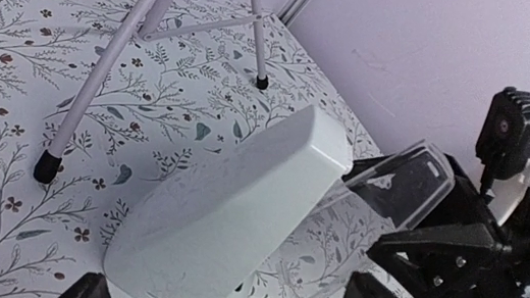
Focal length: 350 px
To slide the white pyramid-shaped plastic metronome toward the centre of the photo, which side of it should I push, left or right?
left
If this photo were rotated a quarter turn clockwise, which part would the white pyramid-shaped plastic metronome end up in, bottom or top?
top
